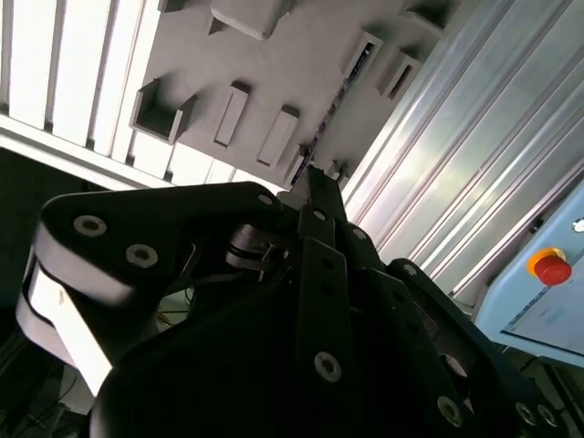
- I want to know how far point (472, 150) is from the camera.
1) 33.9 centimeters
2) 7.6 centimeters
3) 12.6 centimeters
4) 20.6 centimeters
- 1) 33.9 centimeters
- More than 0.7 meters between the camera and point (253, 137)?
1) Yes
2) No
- 2) No
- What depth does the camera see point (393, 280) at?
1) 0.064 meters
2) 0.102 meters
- 2) 0.102 meters
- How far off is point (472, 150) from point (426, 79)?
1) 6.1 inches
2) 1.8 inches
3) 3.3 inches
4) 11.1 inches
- 3) 3.3 inches
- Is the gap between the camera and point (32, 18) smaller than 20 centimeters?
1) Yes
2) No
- 2) No
